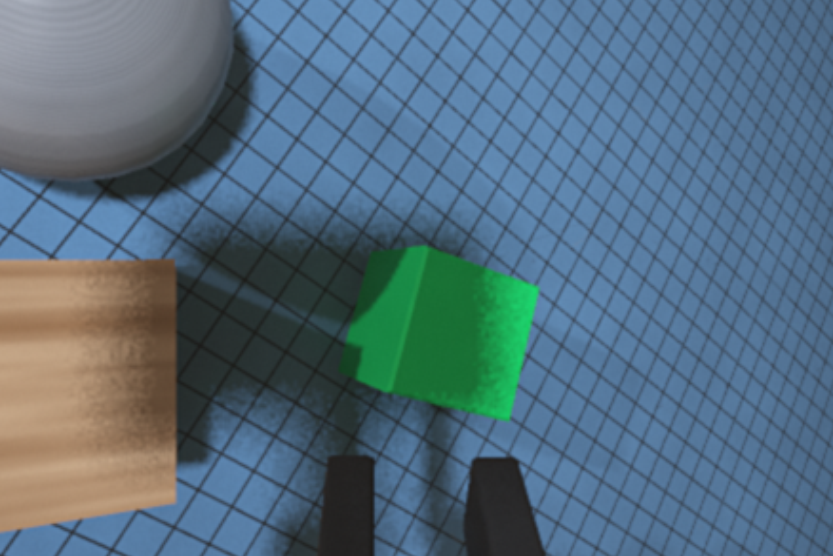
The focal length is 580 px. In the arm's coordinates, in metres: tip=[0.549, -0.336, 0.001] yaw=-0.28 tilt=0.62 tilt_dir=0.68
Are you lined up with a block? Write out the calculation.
Block: pixel (440, 330)
Where the gripper would land, going straight down: (309, 413)
Error right in the image ≈ 0.022 m
Error up in the image ≈ 0.027 m
Image right, in the arm's axes = (cos(yaw), sin(yaw)) = (cos(-0.28), sin(-0.28)) = (0.961, -0.276)
Image up, in the arm's axes = (-sin(yaw), cos(yaw)) = (0.276, 0.961)
Move = error right * image right + error up * image up = 0.022 * (0.961, -0.276) + 0.027 * (0.276, 0.961) = (0.029, 0.020) m
Goal = tip + move = (0.549, -0.336) + (0.029, 0.020) = (0.578, -0.316) m
Distance to move = sqrt(0.029^2 + 0.020^2) = 0.035 m
Lined up (within 0.02 m)? 0.035 >= 0.02, so no
